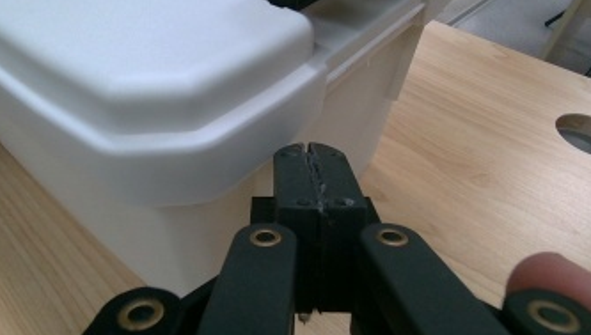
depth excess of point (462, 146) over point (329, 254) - 203 mm.
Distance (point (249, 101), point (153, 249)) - 90 mm.
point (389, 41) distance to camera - 168 mm.
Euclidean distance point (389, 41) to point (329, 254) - 121 mm.
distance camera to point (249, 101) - 91 mm.
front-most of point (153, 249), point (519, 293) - Point (519, 293).
